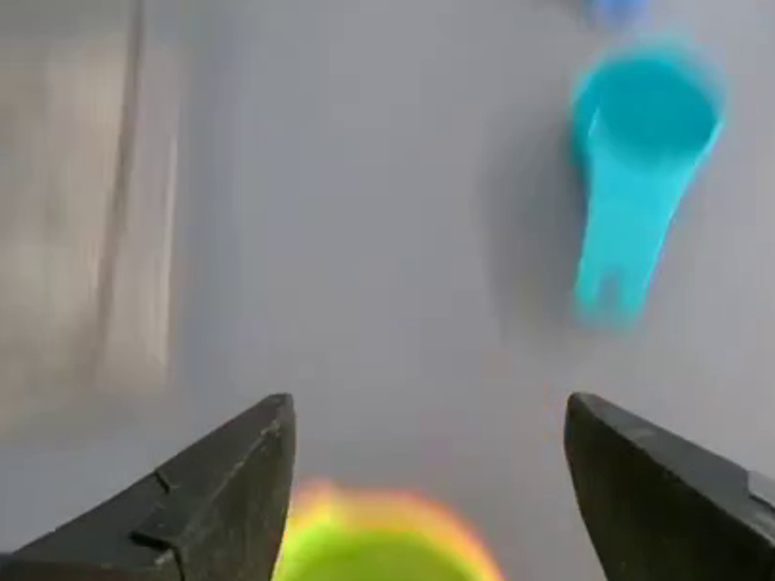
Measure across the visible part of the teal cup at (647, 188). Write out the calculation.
Real size ≈ 12.6 cm
Edges: (647, 44), (647, 300)
Size in the image = 300 - 44 = 256 px
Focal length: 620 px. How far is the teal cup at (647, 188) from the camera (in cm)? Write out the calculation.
Depth = focal length · real size / size in the image = 620 · 12.6 / 256 = 30.5 cm
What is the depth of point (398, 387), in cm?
27.1
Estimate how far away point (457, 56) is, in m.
0.33
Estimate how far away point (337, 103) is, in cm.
32.4
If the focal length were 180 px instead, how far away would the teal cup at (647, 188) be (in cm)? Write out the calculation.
Depth = focal length · real size / size in the image = 180 · 12.6 / 256 = 8.9 cm
